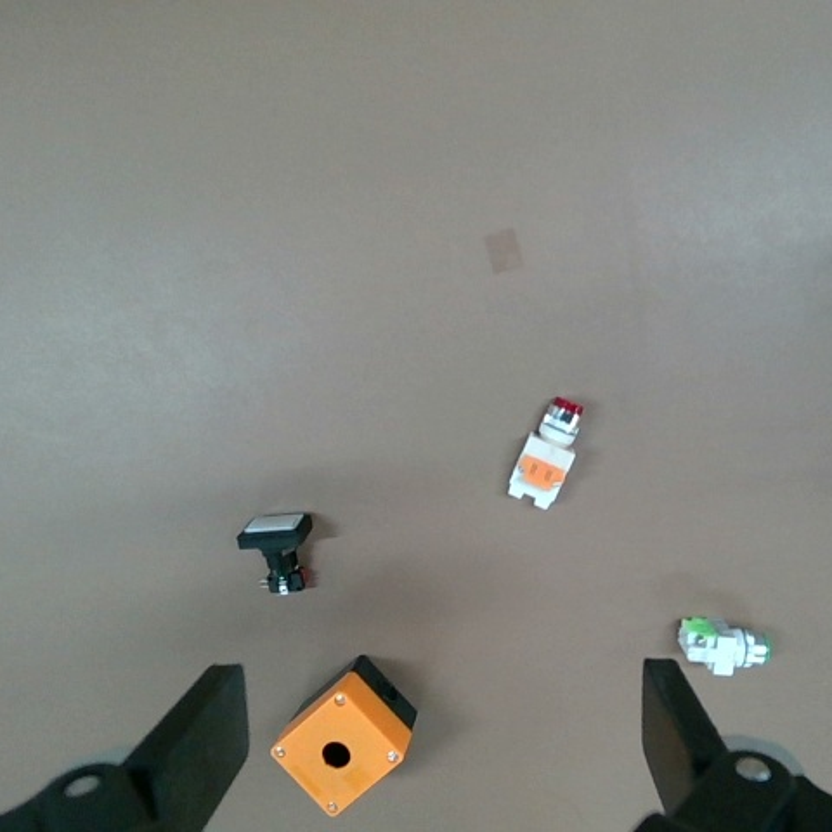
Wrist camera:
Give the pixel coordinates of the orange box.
(342, 735)
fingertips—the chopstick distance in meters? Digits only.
No chopstick in this image
